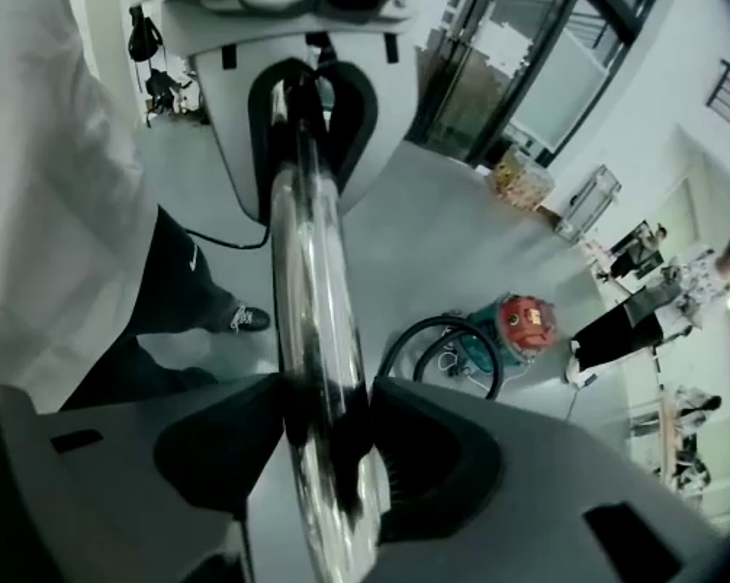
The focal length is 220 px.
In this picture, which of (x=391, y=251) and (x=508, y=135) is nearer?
(x=391, y=251)

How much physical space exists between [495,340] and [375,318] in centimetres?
54.4

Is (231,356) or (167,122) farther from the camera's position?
(167,122)

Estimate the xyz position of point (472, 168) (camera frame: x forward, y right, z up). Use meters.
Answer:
(2.475, 1.413, 1.508)

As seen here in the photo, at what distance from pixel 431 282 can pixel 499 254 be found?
2.900ft

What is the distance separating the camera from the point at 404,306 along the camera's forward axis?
1161 mm

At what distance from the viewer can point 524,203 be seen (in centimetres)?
234.8

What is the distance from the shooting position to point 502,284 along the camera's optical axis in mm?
1556

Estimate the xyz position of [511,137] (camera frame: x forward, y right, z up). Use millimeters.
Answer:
(2086, 1832, 1766)

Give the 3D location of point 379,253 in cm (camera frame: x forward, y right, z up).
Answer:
(127.8, 8.7, 22.4)

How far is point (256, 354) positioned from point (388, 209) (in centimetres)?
124.7

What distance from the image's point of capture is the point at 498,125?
192.6cm

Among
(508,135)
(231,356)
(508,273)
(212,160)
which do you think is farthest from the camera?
(508,135)

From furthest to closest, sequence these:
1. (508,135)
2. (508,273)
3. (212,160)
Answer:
1. (508,135)
2. (508,273)
3. (212,160)

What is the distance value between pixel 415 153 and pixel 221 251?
221.5 centimetres

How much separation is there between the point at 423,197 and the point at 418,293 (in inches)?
36.91

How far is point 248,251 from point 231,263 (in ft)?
0.36

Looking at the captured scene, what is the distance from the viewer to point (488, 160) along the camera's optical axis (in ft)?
7.73

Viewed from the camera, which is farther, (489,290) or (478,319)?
(489,290)

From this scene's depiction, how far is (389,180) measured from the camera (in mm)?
1698

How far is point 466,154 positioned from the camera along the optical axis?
7.684 feet

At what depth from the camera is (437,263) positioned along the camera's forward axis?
1.40 metres

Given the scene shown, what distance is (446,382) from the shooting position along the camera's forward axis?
1049 mm
